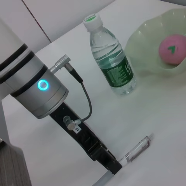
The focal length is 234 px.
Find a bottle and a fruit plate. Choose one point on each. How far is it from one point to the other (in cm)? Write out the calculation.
Bottle: pixel (111, 58), depth ≈ 45.6 cm
Fruit plate: pixel (142, 31), depth ≈ 57.8 cm
Offset in the image plane ≈ 11.3 cm
Depth offset = 57.8 - 45.6 = 12.2 cm
Distance = √(offset in the image plane² + depth offset²) = √(11.3² + 12.2²) = 16.6 cm
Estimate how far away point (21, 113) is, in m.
0.63
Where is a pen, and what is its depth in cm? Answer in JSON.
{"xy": [136, 149], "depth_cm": 40.0}
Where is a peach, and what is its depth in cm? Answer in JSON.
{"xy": [174, 48], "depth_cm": 48.4}
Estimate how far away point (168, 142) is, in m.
0.39
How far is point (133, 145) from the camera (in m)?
0.42
